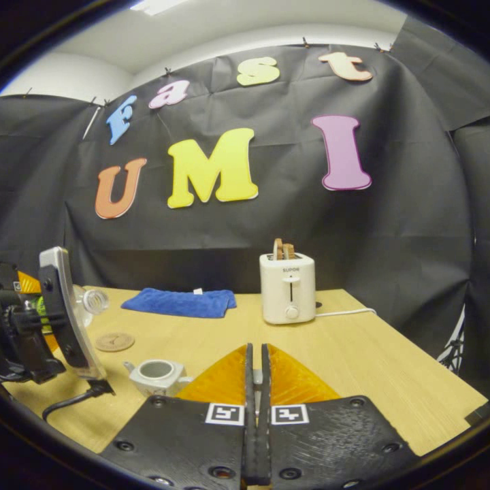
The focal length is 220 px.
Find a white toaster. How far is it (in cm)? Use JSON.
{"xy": [287, 276], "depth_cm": 48.6}
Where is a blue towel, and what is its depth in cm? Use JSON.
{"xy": [205, 305], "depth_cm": 64.4}
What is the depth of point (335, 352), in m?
0.349
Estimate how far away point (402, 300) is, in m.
0.648
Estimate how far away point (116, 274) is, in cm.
90.8
